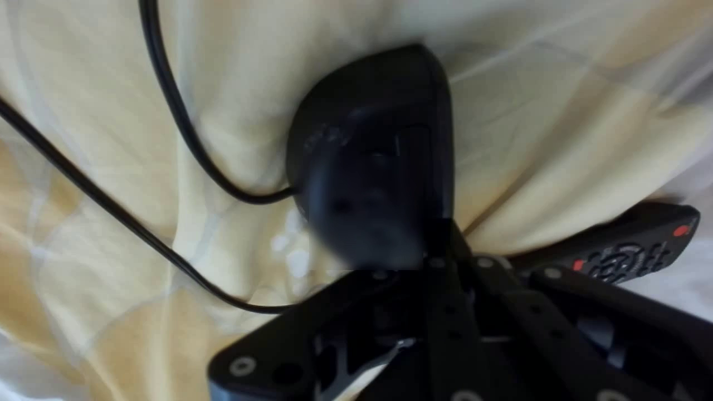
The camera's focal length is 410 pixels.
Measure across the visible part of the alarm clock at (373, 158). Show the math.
Physical size: about 6.5 cm
Edges: (286, 162), (452, 155)
Size in the image = sqrt((452 - 286)^2 + (162 - 155)^2) = 166 px
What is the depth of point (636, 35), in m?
0.166
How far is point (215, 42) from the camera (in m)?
0.143
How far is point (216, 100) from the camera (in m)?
0.153
